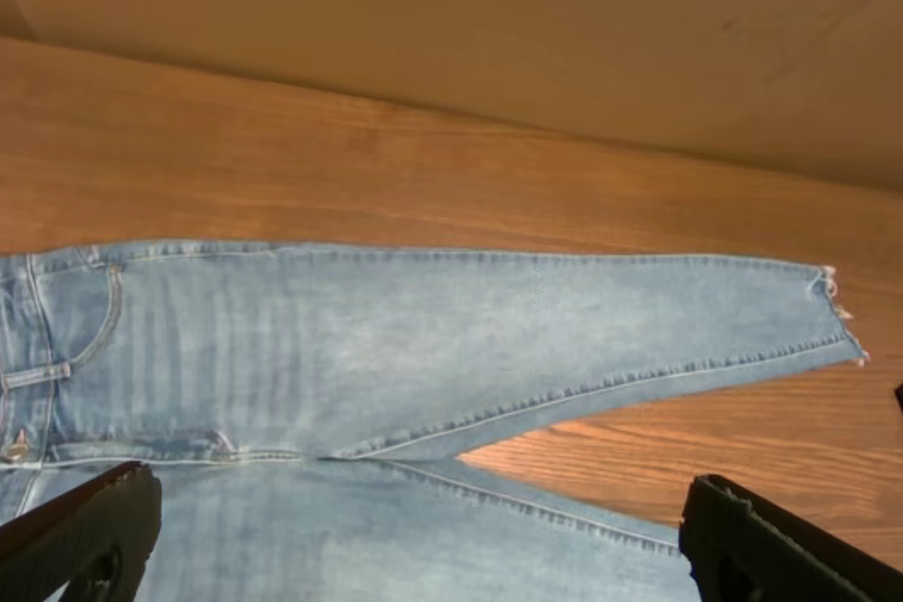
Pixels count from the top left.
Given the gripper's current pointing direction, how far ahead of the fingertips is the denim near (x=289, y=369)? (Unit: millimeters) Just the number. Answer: 366
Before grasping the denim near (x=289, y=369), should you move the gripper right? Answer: No
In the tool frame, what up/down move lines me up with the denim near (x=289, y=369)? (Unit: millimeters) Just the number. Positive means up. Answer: -218
